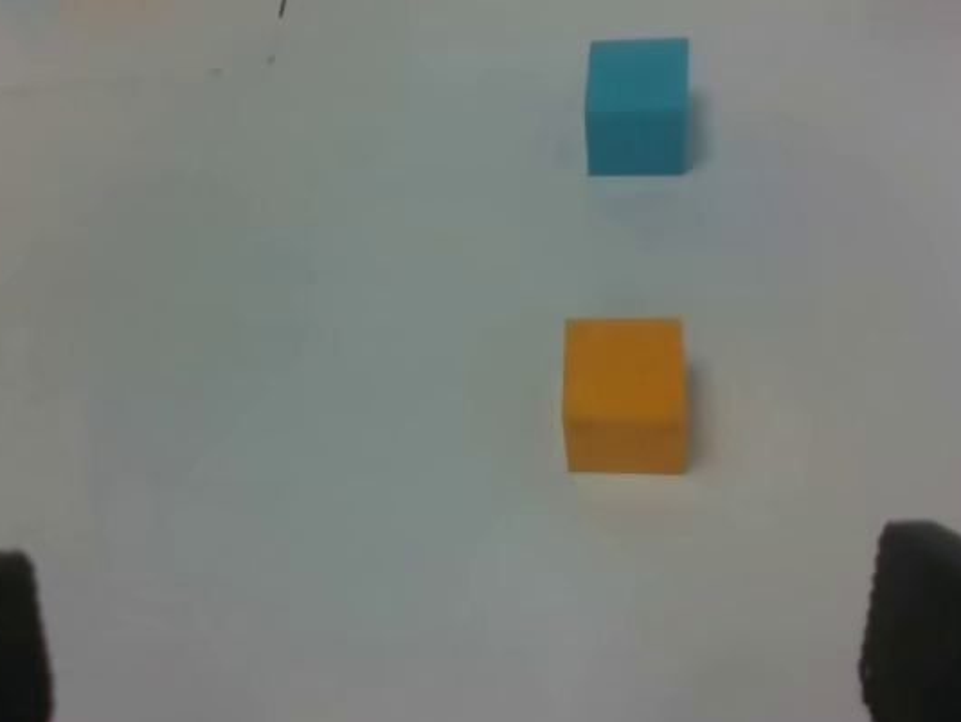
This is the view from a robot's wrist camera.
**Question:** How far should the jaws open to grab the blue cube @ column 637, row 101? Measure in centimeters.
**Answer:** ~4.0 cm

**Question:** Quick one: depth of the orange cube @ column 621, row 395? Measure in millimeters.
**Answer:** ~360 mm

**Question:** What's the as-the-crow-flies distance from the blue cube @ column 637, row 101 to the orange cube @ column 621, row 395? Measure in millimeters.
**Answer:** ~137 mm

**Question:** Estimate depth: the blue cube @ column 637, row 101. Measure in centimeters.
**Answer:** ~43.5 cm

